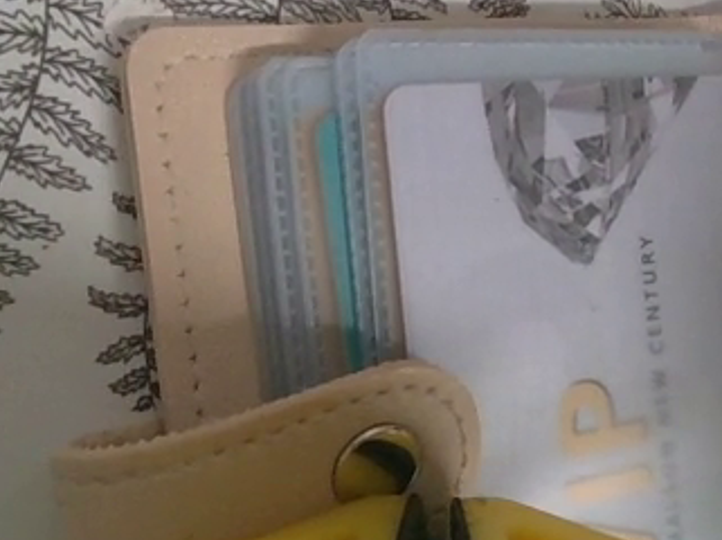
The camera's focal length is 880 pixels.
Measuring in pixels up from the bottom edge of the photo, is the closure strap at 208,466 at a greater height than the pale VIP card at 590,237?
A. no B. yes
A
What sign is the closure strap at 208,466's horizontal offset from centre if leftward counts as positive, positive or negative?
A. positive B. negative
A
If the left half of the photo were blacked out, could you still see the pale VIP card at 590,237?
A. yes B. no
A
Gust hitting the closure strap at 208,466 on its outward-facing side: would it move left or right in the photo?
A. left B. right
B
